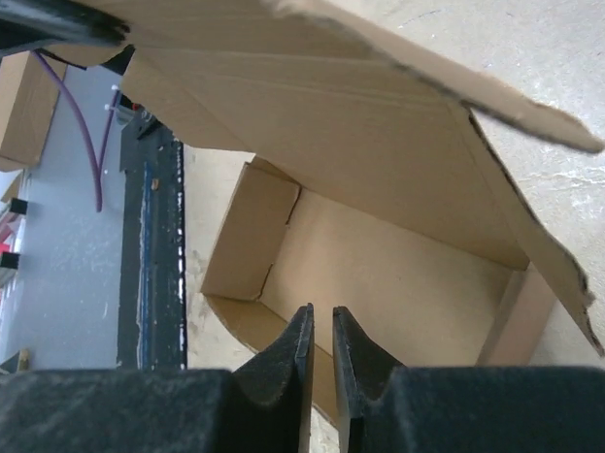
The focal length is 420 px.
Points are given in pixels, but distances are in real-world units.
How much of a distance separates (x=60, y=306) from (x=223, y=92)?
0.529m

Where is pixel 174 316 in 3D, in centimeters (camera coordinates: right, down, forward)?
(-11.3, 8.1, 38.1)

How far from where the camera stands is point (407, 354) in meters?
0.217

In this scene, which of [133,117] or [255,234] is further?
[133,117]

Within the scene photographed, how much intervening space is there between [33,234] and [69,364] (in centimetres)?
33.9

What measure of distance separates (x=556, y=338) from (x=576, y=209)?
0.057 metres

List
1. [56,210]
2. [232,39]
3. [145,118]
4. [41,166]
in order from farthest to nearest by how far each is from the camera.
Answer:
[41,166] → [56,210] → [145,118] → [232,39]

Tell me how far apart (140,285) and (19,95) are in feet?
1.975

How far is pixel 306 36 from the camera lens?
91mm

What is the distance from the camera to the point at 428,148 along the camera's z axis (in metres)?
0.117

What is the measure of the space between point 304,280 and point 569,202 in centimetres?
16.3

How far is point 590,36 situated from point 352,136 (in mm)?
140

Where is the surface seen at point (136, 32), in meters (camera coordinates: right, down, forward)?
(-0.052, -0.062, 0.137)

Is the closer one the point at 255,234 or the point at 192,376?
the point at 192,376

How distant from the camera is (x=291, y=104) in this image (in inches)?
5.47

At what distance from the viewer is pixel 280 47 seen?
102mm

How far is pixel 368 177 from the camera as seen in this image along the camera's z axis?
0.179 metres

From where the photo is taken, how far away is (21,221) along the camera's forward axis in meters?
0.818

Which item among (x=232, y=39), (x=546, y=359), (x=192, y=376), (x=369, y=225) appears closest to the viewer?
(x=192, y=376)

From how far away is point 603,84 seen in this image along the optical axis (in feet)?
0.587

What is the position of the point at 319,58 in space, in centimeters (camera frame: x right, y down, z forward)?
(0.4, -3.9, 9.9)

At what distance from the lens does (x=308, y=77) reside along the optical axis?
0.112 meters

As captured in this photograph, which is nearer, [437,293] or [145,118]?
[437,293]
